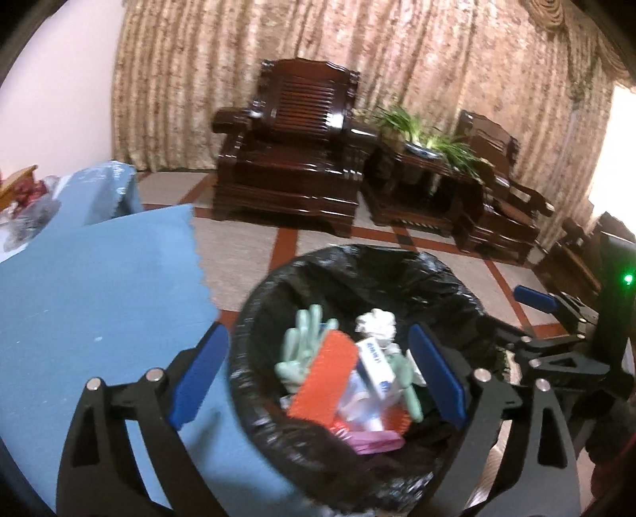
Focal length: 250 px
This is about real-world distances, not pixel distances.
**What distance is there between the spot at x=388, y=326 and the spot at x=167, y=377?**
about 34.6 centimetres

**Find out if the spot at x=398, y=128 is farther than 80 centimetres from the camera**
yes

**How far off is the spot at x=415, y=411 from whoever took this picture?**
about 25.8 centimetres

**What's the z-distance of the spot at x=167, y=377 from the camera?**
about 6.8 centimetres

